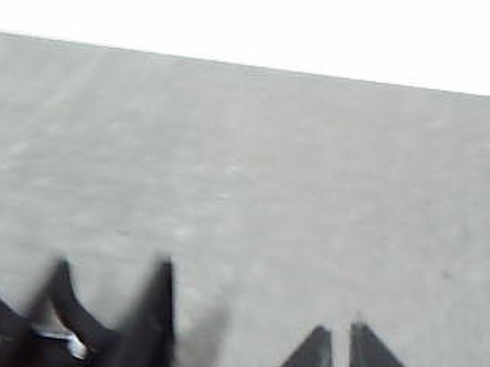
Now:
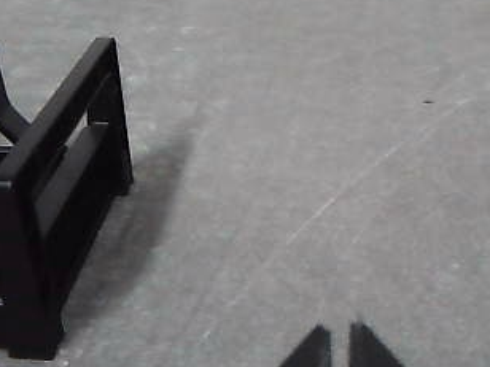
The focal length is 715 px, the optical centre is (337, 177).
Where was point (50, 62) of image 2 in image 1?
[108, 207]
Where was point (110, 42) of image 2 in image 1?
[170, 262]
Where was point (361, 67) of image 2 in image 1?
[388, 227]
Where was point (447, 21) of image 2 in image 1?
[471, 170]
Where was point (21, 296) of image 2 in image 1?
out of view
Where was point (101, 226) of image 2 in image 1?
out of view
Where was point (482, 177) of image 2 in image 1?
out of view
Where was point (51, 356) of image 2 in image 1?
out of view
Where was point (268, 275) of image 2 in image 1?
out of view
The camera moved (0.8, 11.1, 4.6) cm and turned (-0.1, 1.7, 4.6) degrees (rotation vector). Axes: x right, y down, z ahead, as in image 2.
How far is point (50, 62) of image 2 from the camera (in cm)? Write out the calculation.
In image 1: (108, 207)
Lens distortion: small
Corrected for the turn = (108, 207) rotated by (0.1, -1.7, -4.6) degrees = (88, 225)
Shift in y = 225 - 62 = 163 px
Pixels from centre = 225 - 177 = 48 px
Depth = (focal length * move down - pixels from centre * move ahead) / shift = (715 * 11.1 - 48 * 4.6) / 163 = (7936.5 - 220.8) / 163 = 7715.7 / 163 = 47.3 cm
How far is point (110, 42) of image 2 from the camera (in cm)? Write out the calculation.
In image 1: (170, 262)
Lens distortion: small
Corrected for the turn = (170, 262) rotated by (0.1, -1.7, -4.6) degrees = (155, 275)
Shift in y = 275 - 42 = 233 px
Pixels from centre = 275 - 177 = 98 px
Depth = (focal length * move down - pixels from centre * move ahead) / shift = (715 * 11.1 - 98 * 4.6) / 233 = (7936.5 - 450.8) / 233 = 7485.7 / 233 = 32.1 cm
